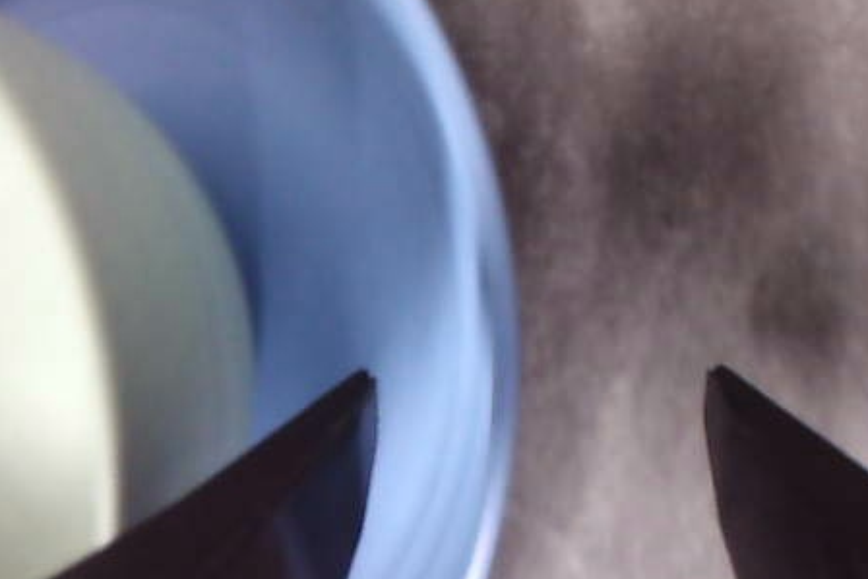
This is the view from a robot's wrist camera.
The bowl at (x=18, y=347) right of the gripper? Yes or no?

No.

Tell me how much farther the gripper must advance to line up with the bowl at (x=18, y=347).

0.02 metres.

